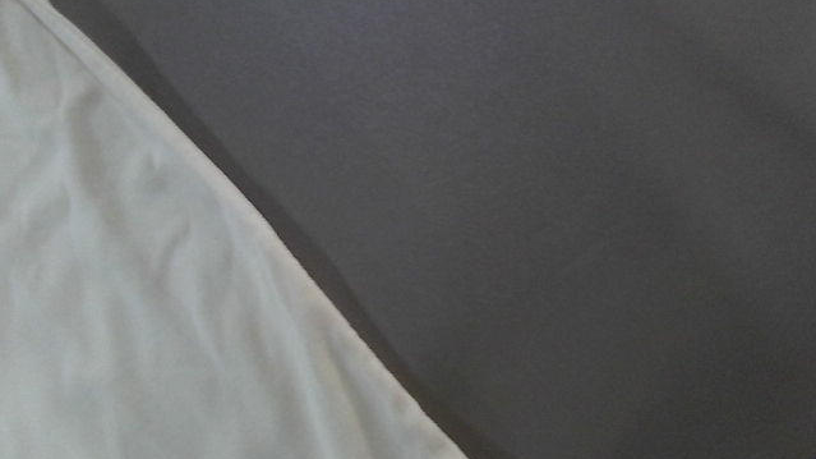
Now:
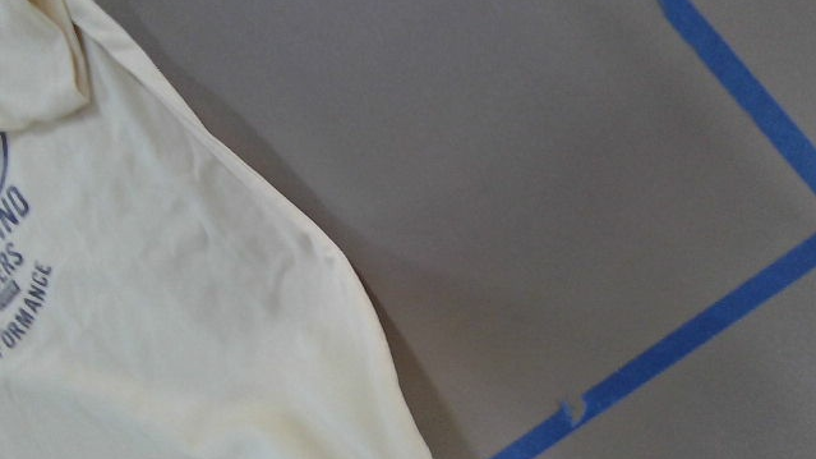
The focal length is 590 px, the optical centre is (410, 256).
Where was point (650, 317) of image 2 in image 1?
[791, 429]
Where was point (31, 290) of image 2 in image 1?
out of view
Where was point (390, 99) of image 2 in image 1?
[406, 87]
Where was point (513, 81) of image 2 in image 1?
[589, 68]
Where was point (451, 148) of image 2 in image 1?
[492, 161]
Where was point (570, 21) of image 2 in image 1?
out of view
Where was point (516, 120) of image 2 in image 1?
[591, 125]
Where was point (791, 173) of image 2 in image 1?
out of view
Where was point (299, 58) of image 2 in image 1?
[280, 27]
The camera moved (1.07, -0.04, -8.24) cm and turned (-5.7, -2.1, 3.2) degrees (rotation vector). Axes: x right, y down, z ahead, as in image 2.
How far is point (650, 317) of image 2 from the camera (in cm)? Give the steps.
Match in image 1: (791, 429)
Lens distortion: small
With the camera's turn undone = (791, 429) rotated by (5.7, 2.1, -3.2) degrees = (821, 348)
Disparity in x = 821 - 650 = 171 px
Pixels from centre = 821 - 410 = 411 px
Depth = (focal length * move right - pixels from centre * move ahead) / disparity = (590 * 1.07 - 411 * (-8.24)) / 171 = (631.3 - (-3386.64)) / 171 = 4017.94 / 171 = 23.5 cm
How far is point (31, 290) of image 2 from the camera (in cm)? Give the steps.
Match in image 1: out of view, so can't triangulate
Depth: about 30.0 cm
